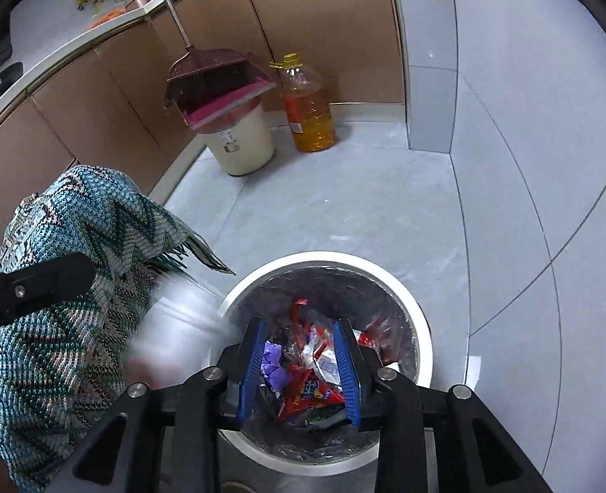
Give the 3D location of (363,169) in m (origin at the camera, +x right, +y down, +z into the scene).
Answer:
(0.187, -0.240, 0.751)

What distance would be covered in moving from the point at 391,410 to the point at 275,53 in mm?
1006

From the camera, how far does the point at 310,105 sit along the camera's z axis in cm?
72.1

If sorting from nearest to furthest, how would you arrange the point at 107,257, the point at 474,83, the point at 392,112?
the point at 107,257 → the point at 474,83 → the point at 392,112

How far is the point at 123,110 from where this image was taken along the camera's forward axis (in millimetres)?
655

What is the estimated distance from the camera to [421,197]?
640 millimetres

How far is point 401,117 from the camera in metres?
0.837

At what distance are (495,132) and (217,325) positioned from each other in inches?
21.08

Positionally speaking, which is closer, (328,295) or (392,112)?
(328,295)

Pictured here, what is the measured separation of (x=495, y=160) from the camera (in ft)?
1.111

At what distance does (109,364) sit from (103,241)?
125 millimetres

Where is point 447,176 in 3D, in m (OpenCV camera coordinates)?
(0.433, -0.213, 0.658)

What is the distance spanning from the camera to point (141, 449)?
0.041 m

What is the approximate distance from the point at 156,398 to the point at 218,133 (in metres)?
0.790

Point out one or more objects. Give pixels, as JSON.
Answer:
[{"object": "cloth", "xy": [173, 330]}]

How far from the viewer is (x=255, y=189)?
0.814m

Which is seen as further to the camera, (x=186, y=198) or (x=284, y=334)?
(x=186, y=198)

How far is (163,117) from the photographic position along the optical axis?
0.837 m
